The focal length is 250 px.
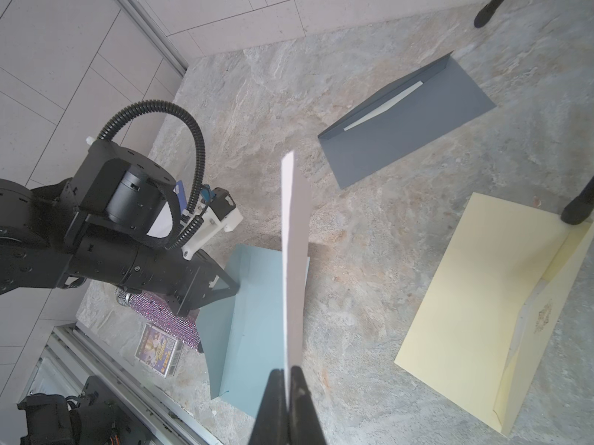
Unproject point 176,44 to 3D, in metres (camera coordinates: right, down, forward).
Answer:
(-0.330, -0.451, 0.688)

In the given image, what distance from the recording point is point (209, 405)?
0.366 meters

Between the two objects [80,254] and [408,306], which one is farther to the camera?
[408,306]

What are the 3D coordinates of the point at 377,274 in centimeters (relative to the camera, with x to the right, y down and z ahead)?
(10.8, 6.7, 34.1)

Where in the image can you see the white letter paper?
(293, 250)

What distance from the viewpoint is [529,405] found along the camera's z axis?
246mm

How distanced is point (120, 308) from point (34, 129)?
1.278ft

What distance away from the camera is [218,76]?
645mm

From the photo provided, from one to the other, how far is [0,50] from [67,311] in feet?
1.699

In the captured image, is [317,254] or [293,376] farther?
[317,254]

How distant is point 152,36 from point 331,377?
2.751 feet

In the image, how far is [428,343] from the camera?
29.3 centimetres

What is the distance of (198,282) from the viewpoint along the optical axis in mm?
300

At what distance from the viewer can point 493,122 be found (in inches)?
13.86

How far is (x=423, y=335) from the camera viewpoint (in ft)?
0.977

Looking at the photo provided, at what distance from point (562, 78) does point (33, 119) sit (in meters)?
0.887

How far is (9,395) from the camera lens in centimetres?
50.0

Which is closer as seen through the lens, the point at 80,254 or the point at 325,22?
the point at 80,254
